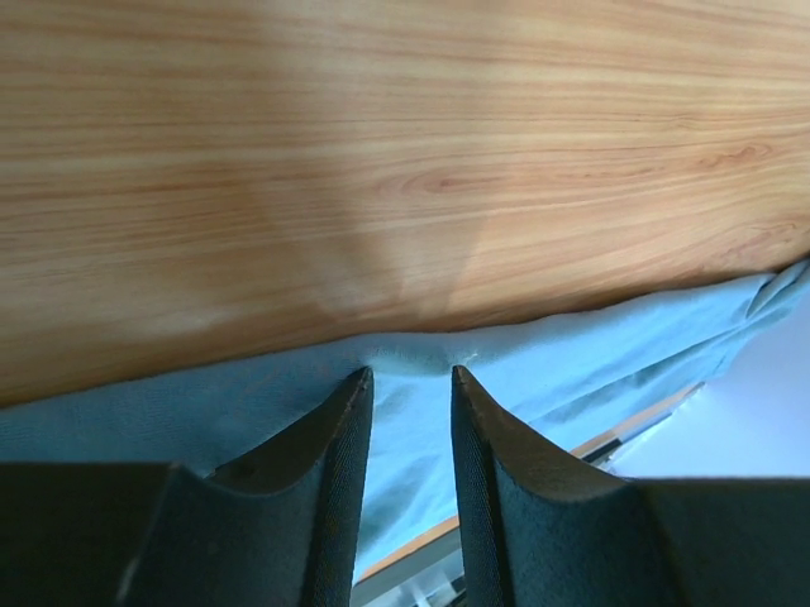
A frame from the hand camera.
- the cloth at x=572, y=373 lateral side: Right
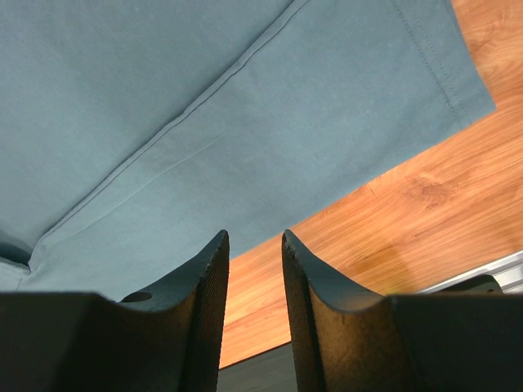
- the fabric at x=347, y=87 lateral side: Right
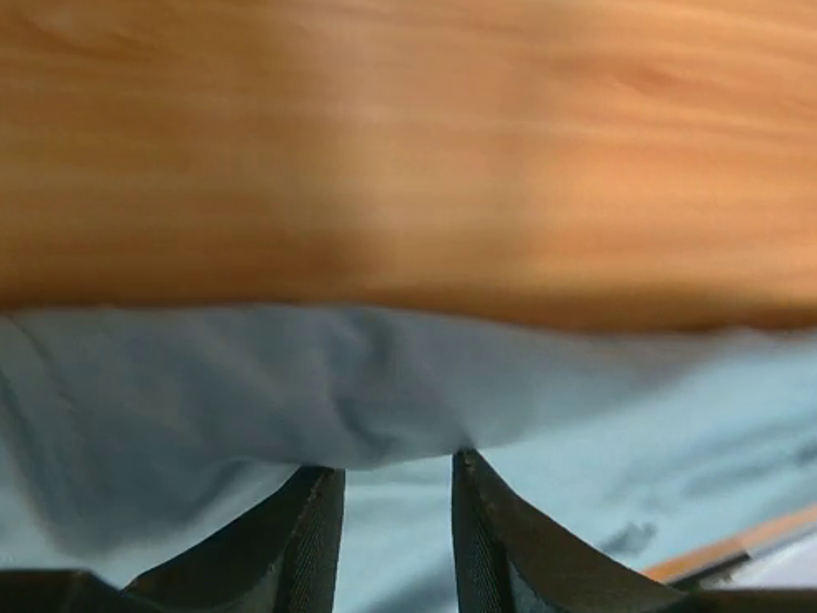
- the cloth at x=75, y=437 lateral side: Left
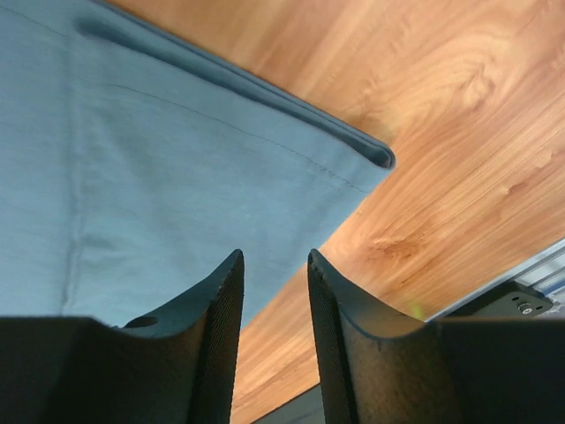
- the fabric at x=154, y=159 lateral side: Left
